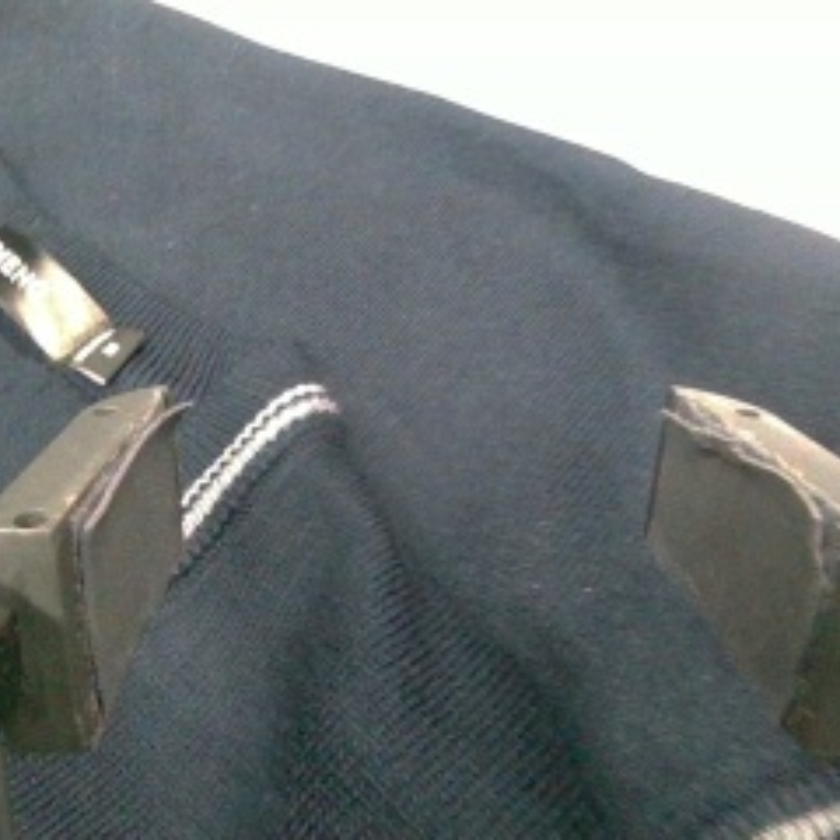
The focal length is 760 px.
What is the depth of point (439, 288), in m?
0.19
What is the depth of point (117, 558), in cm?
8.1
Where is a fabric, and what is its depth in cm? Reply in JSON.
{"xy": [425, 295], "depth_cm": 18.7}
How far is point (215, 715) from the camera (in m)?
0.12
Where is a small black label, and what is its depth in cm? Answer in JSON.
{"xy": [26, 278], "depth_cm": 19.3}
